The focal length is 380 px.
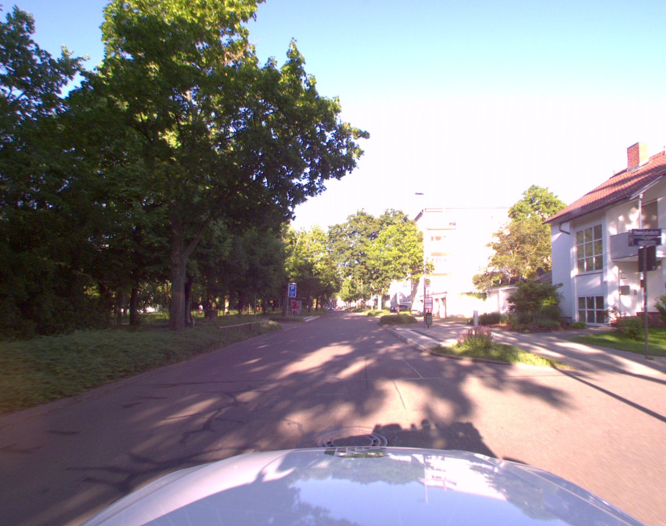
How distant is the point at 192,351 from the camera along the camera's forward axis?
12.0 metres

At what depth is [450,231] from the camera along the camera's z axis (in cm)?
5517

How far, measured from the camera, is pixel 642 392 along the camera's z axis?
5.83 meters

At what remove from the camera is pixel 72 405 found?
645cm

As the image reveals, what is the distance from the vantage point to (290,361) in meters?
10.1

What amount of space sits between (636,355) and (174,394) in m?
11.1

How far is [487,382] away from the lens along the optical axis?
6.94m

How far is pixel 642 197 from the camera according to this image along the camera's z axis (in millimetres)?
15006

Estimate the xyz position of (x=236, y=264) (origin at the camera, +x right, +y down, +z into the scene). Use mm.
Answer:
(-6540, 182, 26438)

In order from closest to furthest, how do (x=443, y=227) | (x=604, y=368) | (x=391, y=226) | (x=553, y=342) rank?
1. (x=604, y=368)
2. (x=553, y=342)
3. (x=391, y=226)
4. (x=443, y=227)

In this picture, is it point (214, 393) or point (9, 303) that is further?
point (9, 303)

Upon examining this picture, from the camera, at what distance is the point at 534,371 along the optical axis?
7.96 m

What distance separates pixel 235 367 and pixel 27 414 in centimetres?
437

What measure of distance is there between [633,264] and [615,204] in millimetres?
2796

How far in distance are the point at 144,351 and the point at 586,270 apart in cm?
1926

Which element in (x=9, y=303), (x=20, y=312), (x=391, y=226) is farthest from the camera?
(x=391, y=226)

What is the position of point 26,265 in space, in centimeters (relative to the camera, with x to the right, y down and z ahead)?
(-1022, 14, 1322)

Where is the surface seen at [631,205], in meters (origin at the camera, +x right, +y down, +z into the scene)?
(13.44, -2.51, 16.71)

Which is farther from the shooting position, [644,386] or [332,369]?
[332,369]

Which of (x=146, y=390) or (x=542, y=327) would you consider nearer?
(x=146, y=390)

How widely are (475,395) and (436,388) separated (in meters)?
0.84

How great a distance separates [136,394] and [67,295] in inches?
458

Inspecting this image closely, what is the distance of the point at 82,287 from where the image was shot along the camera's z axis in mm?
16053
